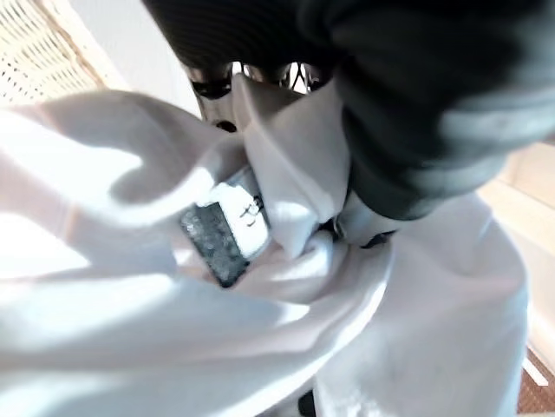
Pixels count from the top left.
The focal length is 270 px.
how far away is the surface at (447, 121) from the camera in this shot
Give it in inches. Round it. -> Its depth is about 2 in.
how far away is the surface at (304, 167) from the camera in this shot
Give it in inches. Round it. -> Its depth is about 3 in.
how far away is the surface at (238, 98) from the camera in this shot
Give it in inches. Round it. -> Its depth is about 3 in.
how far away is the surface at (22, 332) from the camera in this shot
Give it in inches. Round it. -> Its depth is about 3 in.
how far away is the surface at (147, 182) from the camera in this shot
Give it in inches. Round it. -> Its depth is about 3 in.
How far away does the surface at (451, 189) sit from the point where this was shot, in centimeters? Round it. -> 7 cm from the camera.
